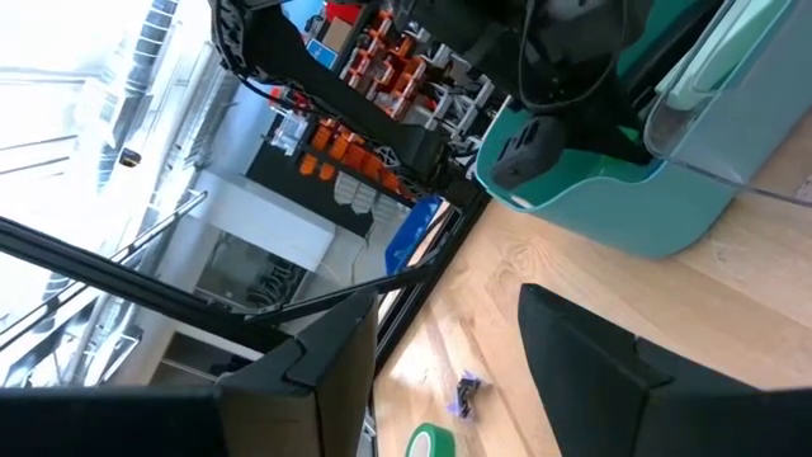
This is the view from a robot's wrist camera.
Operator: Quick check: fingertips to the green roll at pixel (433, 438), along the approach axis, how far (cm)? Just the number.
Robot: 22.5
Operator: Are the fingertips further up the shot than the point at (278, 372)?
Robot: yes
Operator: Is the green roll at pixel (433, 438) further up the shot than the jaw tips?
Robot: no
